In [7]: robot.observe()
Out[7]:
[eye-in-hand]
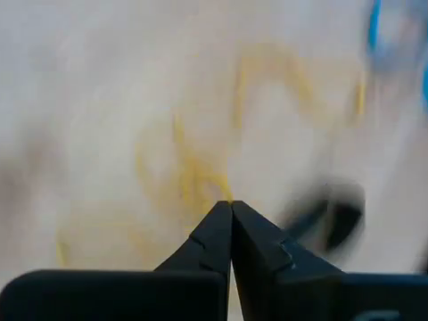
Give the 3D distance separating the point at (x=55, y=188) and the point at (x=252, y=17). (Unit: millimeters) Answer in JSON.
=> {"value_mm": 161}
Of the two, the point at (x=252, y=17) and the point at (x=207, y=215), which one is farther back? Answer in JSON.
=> {"value": "point at (x=252, y=17)"}
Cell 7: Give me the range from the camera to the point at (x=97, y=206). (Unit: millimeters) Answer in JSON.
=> {"value_mm": 148}
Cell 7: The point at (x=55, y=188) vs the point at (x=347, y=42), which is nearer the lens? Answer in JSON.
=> {"value": "point at (x=55, y=188)"}
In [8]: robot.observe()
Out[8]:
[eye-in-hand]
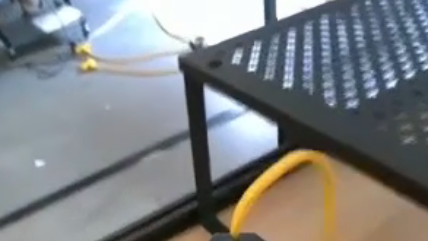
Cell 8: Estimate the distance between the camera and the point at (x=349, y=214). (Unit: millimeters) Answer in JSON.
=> {"value_mm": 399}
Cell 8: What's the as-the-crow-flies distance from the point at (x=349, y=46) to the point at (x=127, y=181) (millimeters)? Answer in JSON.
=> {"value_mm": 1583}
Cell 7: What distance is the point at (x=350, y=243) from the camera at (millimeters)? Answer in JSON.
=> {"value_mm": 176}
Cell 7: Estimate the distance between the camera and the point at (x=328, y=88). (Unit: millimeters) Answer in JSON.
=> {"value_mm": 194}
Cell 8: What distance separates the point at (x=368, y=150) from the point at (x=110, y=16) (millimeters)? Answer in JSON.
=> {"value_mm": 3493}
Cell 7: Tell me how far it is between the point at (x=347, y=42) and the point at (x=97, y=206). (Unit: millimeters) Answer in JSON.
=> {"value_mm": 196}
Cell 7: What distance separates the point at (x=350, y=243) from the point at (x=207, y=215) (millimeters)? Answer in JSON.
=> {"value_mm": 124}
